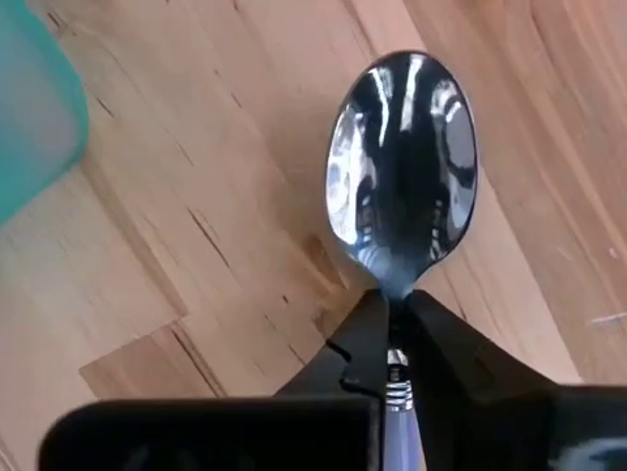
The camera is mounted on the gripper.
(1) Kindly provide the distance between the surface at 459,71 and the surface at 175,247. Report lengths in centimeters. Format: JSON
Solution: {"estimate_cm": 8.6}
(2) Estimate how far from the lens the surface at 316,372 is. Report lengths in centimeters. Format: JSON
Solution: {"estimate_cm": 6.4}
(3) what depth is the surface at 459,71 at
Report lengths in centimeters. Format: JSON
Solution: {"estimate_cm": 9.4}
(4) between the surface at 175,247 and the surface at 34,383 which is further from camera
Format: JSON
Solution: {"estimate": "surface at 34,383"}
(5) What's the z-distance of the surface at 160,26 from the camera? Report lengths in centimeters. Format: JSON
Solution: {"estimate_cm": 10.7}
